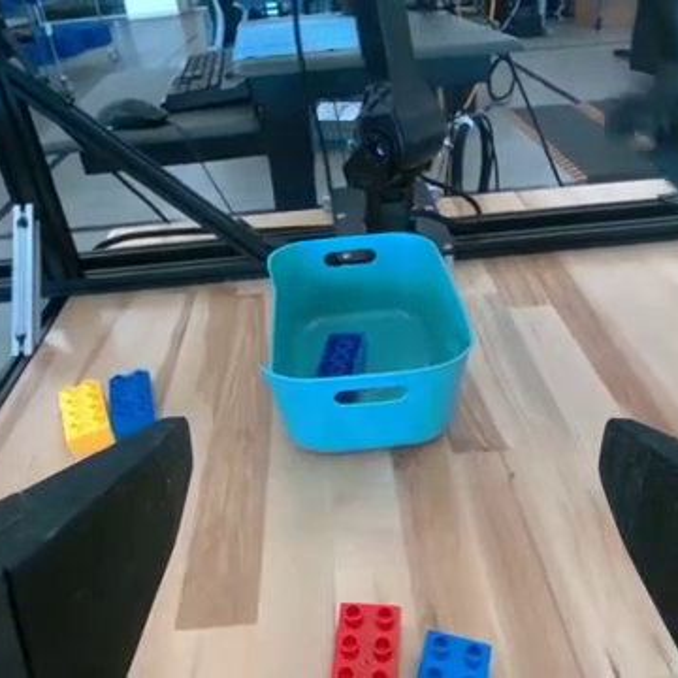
whats the distance gripper tips -> the blue studded plastic brick @ 130,387 -> 41.7 cm
Check whether the yellow block @ 83,407 sits less than 20 cm away from the jaw tips. -> Nope
Tell the distance of the fingers tips to the red block @ 368,622. -> 24.7 cm
